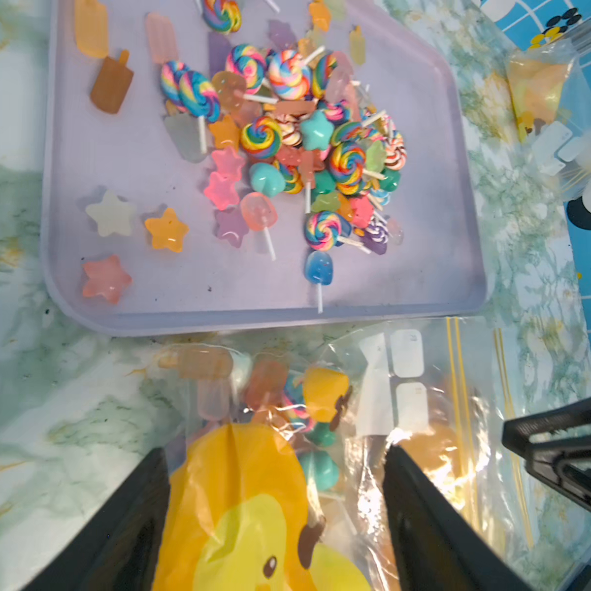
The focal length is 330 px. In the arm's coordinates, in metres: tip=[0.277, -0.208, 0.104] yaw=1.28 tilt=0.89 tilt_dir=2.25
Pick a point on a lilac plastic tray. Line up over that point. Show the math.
Lilac plastic tray: pixel (216, 286)
Spot straight below the gripper: (179, 424)
Gap right in the image ~ 0.023 m
Gap up in the image ~ 0.067 m
Image right, in the arm's axes = (cos(yaw), sin(yaw)) = (cos(1.28), sin(1.28)) = (0.287, 0.958)
Image up, in the arm's axes = (-sin(yaw), cos(yaw)) = (-0.958, 0.287)
Move = gap right * image right + gap up * image up = 0.023 * (0.287, 0.958) + 0.067 * (-0.958, 0.287) = (-0.058, 0.041) m
New position = tip + move = (0.277, -0.208) + (-0.058, 0.041) = (0.219, -0.167) m
Distance to move = sqrt((-0.058)**2 + 0.041**2) = 0.071 m
Lined up already (within 0.02 m)? 0.071 >= 0.02, so no
